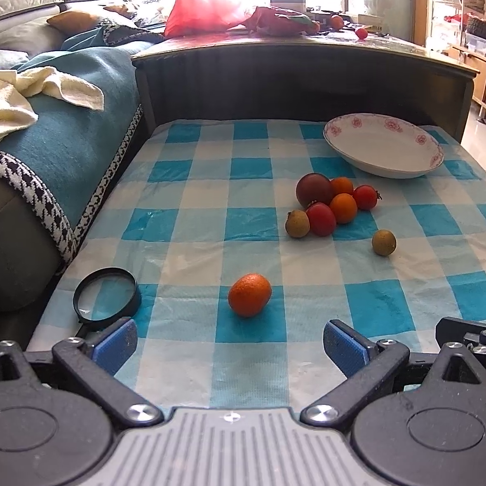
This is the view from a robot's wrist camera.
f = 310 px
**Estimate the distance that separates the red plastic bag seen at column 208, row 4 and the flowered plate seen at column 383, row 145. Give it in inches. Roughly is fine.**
23

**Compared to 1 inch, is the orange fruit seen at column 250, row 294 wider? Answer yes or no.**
yes

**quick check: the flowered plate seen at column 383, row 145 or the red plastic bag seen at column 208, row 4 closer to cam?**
flowered plate

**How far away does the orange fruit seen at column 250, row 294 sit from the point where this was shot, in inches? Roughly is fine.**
9

